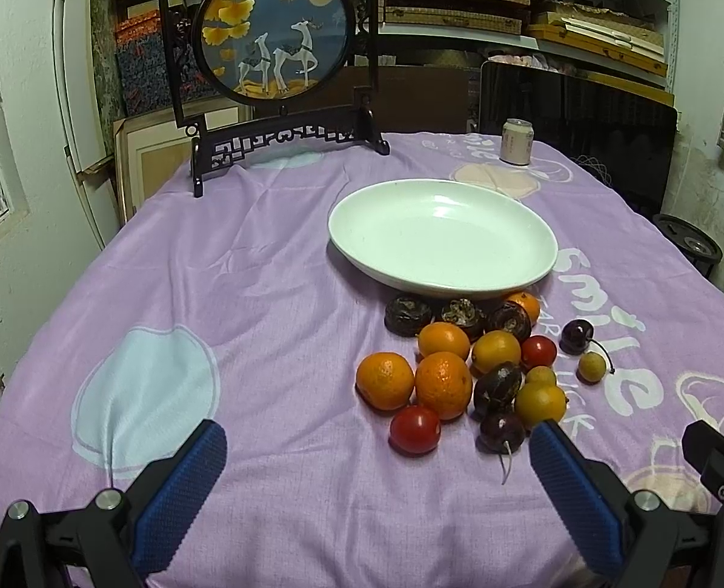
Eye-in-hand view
camera depth of the spot at pixel column 177, row 385 ... 26.5 centimetres
the plate seen at column 541, row 231-the spot at pixel column 421, row 45 closer to camera ... the plate seen at column 541, row 231
farther from camera (the spot at pixel column 106, row 224 vs the spot at pixel column 197, row 56) ... the spot at pixel column 106, row 224
